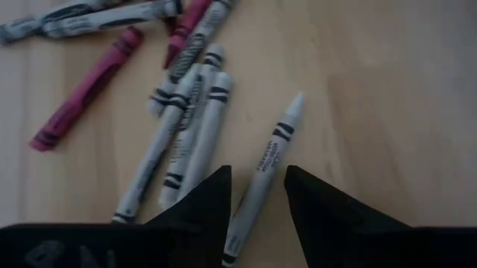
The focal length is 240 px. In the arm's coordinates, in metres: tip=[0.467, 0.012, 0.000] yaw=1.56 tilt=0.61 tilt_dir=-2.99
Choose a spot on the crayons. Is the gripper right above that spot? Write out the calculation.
Crayons: pixel (270, 152)
Spot straight below the gripper: (262, 178)
Error right in the picture ≈ 0.004 m
Error up in the picture ≈ 0.012 m
Picture right, in the arm's axes = (cos(yaw), sin(yaw)) = (cos(1.56), sin(1.56)) = (0.011, 1.000)
Picture up, in the arm's axes = (-sin(yaw), cos(yaw)) = (-1.000, 0.011)
Move = error right × picture right + error up × picture up = 0.004 × (0.011, 1.000) + 0.012 × (-1.000, 0.011) = (-0.012, 0.004) m
Target = tip + move = (0.467, 0.012) + (-0.012, 0.004) = (0.455, 0.016) m
Length of the move = √((-0.012)² + 0.004²) = 0.013 m
Lined up (within 0.02 m)? 0.013 < 0.02, so yes
